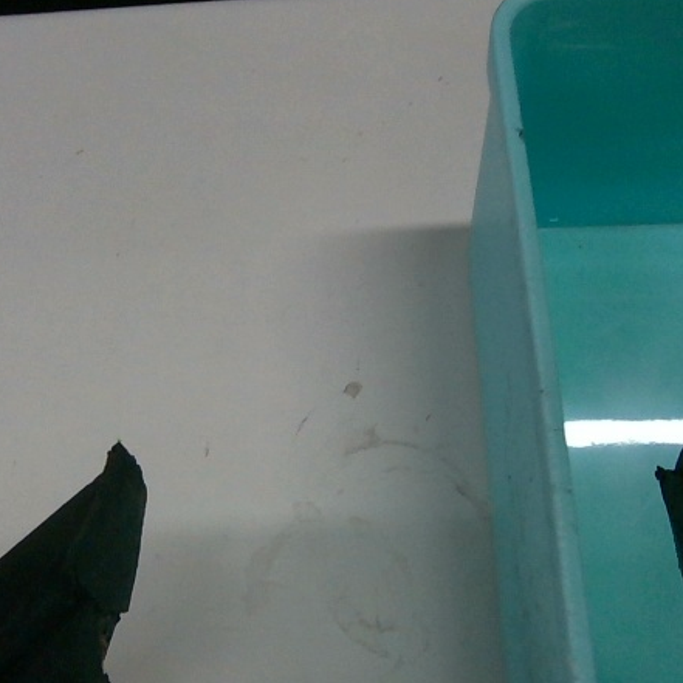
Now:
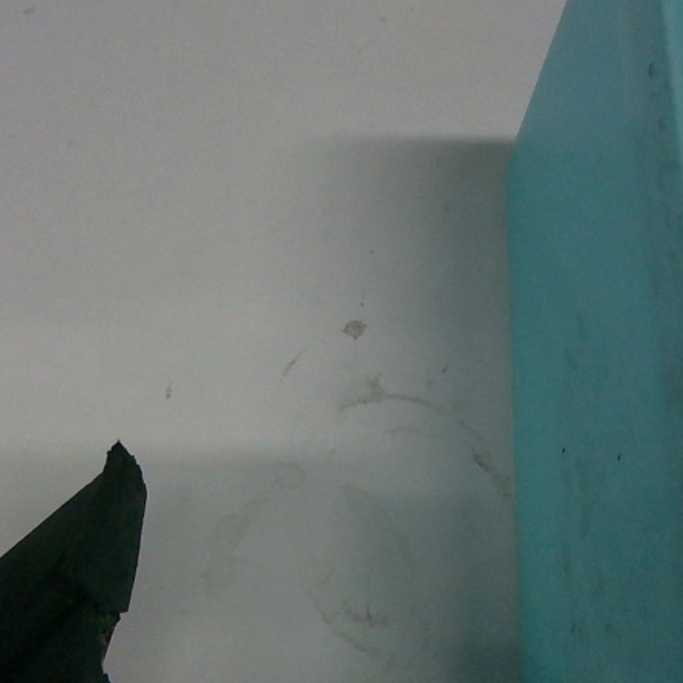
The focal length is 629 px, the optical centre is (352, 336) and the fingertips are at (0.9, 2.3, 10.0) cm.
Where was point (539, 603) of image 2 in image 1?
[509, 601]
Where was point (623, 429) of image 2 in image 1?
[529, 461]
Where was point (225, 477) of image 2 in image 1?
[256, 517]
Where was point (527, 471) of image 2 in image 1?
[495, 496]
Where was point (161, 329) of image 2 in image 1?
[197, 399]
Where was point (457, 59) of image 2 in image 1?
[423, 161]
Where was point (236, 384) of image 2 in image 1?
[260, 441]
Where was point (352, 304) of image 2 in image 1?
[349, 369]
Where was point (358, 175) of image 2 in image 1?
[349, 263]
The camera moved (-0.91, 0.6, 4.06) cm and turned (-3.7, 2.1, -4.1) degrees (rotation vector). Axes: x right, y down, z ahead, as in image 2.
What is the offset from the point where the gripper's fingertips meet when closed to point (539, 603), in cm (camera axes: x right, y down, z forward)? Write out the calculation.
In image 1: (509, 601)
Lens distortion: small
Corrected for the turn = (509, 601) rotated by (3.7, -2.1, 4.1) degrees = (464, 562)
Parallax in x = 464 - 539 = -75 px
Pixels from centre = 464 - 352 = 112 px
Depth = (focal length * move right - pixels from centre * move ahead) / parallax = (629 * (-0.91) - 112 * 4.06) / (-75) = (-572.39 - 454.72) / (-75) = -1027.11 / (-75) = 13.7 cm
Right of the camera = (x - centre x) * depth / focal length = (539 - 352) * 13.7 / 629 = 4.1 cm
Down from the camera = (y - centre y) * depth / focal length = (603 - 336) * 13.7 / 629 = 5.8 cm
Offset = (right, down, depth) - fingertips = (4.1, 5.8, 13.7) - (0.9, 2.3, 10.0) = (3.2, 3.5, 3.7) cm
Would the fingertips close on that exact spot? no
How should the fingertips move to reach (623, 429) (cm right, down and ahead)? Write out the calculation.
In image 1: (529, 461)
Lens distortion: small
Corrected for the turn = (529, 461) rotated by (3.7, -2.1, 4.1) degrees = (495, 430)
Parallax in x = 495 - 623 = -128 px
Pixels from centre = 495 - 352 = 143 px
Depth = (focal length * move right - pixels from centre * move ahead) / parallax = (629 * (-0.91) - 143 * 4.06) / (-128) = (-572.39 - 580.58) / (-128) = -1152.97 / (-128) = 9.0 cm
Right of the camera = (x - centre x) * depth / focal length = (623 - 352) * 9.0 / 629 = 3.9 cm
Down from the camera = (y - centre y) * depth / focal length = (429 - 336) * 9.0 / 629 = 1.3 cm
Offset = (right, down, depth) - fingertips = (3.9, 1.3, 9.0) - (0.9, 2.3, 10.0) = (3.0, -1.0, -1.0) cm
Would the fingertips close on that exact spot? maybe
